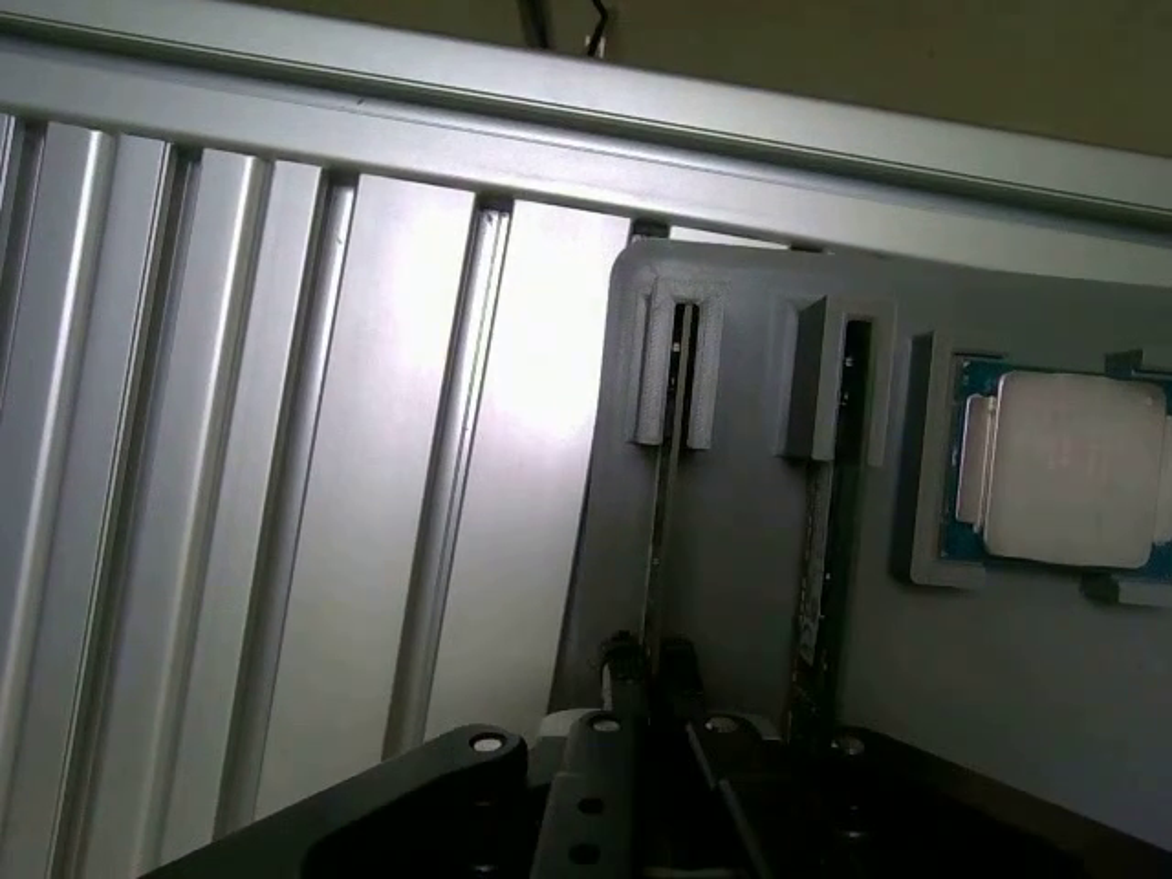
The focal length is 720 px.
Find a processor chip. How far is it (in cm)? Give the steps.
Position in the image: (1072, 467)
Edges: (1055, 564), (1073, 375)
Span in the image = √((1073 − 1055)² + (564 − 375)²) = 190 px
Real span ≈ 4.2 cm
Distance = focal length × real span / span in the image = 720 × 4.2 / 190 = 15.9 cm
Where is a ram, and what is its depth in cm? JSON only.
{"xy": [663, 511], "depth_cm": 16.5}
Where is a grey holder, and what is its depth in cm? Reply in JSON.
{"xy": [735, 460], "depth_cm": 17.0}
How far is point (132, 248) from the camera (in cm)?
17.9
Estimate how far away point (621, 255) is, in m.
0.174
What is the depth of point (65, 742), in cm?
17.9
